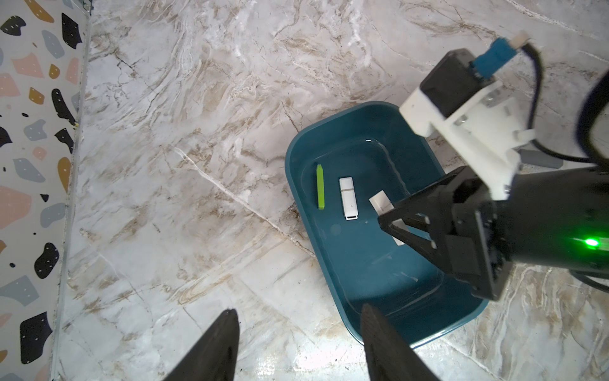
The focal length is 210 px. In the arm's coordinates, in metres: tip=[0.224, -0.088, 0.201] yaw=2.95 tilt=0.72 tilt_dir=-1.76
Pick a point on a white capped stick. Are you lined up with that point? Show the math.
White capped stick: pixel (348, 197)
Where the gripper would land if lowered vertically: (302, 275)
Offset right in the picture ~ 0.063 m
Offset up in the picture ~ 0.094 m
Picture right, in the arm's axes = (cos(yaw), sin(yaw)) = (cos(2.95), sin(2.95)) = (-0.982, 0.190)
Picture up, in the arm's axes = (-sin(yaw), cos(yaw)) = (-0.190, -0.982)
Move = offset right * picture right + offset up * picture up = 0.063 * (-0.982, 0.190) + 0.094 * (-0.190, -0.982) = (-0.080, -0.080) m
New position = tip + move = (0.224, -0.088) + (-0.080, -0.080) = (0.144, -0.168) m
Distance to move = sqrt((-0.080)**2 + (-0.080)**2) = 0.113 m
Lined up (within 0.02 m)? 0.113 >= 0.02, so no
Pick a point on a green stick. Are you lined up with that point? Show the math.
Green stick: pixel (320, 186)
Where the gripper would land if lowered vertically: (302, 275)
Offset right in the picture ~ 0.025 m
Offset up in the picture ~ 0.108 m
Picture right, in the arm's axes = (cos(yaw), sin(yaw)) = (cos(2.95), sin(2.95)) = (-0.982, 0.190)
Picture up, in the arm's axes = (-sin(yaw), cos(yaw)) = (-0.190, -0.982)
Move = offset right * picture right + offset up * picture up = 0.025 * (-0.982, 0.190) + 0.108 * (-0.190, -0.982) = (-0.045, -0.101) m
New position = tip + move = (0.224, -0.088) + (-0.045, -0.101) = (0.179, -0.189) m
Distance to move = sqrt((-0.045)**2 + (-0.101)**2) = 0.111 m
Lined up (within 0.02 m)? 0.111 >= 0.02, so no
